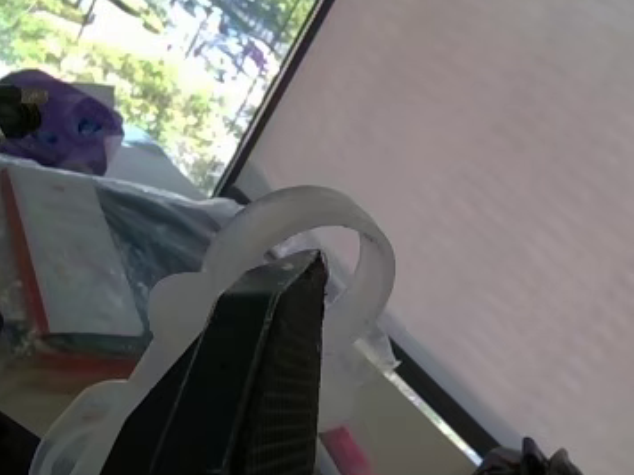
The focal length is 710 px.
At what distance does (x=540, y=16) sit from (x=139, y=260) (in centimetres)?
53.9

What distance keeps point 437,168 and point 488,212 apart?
0.087 m

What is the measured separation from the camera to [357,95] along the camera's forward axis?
91.4 centimetres

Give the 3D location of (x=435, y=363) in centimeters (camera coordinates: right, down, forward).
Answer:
(14.5, 15.4, 84.0)

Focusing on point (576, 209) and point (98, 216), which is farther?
point (576, 209)

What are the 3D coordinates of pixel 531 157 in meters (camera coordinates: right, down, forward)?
(0.243, -0.091, 0.771)

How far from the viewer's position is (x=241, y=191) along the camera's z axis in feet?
3.428

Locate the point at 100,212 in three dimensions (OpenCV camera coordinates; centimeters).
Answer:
(-14.4, -1.7, 49.1)

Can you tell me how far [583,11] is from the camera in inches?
29.20

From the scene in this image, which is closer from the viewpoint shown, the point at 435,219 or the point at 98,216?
the point at 98,216

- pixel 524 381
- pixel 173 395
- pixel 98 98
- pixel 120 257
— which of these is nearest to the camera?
pixel 173 395

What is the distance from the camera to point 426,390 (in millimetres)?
834

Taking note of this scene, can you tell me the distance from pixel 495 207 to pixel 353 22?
0.319 m

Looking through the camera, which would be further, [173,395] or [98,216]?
[98,216]

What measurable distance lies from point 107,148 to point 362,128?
35.9cm

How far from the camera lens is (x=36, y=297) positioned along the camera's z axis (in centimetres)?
41.5

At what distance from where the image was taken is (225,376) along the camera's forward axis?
0.226 ft

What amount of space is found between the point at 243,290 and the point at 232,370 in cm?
1.5

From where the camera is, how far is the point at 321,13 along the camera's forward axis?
3.091 feet

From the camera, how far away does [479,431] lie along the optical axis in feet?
2.617

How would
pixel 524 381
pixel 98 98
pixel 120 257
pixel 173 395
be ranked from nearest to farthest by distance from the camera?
1. pixel 173 395
2. pixel 120 257
3. pixel 98 98
4. pixel 524 381

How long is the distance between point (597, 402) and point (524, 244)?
0.190 metres

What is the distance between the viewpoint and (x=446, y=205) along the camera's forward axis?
83.4 cm
